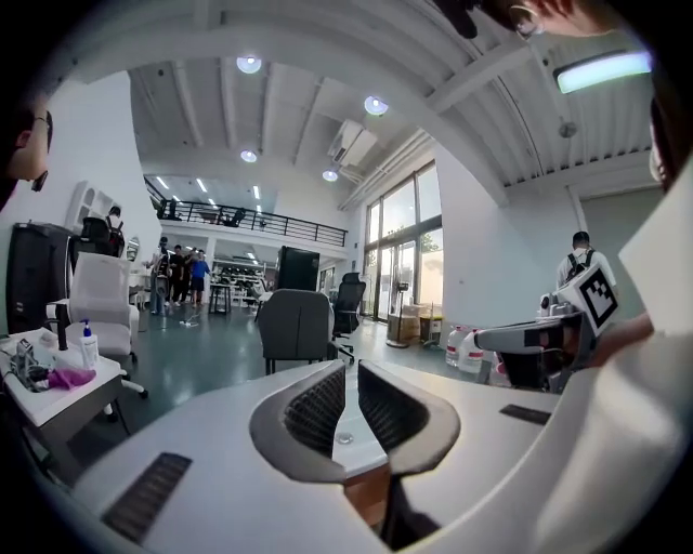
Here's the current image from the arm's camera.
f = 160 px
Quick one: depth of the mezzanine railing seen at (x=233, y=220)? (Use "can't see it" if it's out of view.)
Answer:
Approximately 5.10 meters.
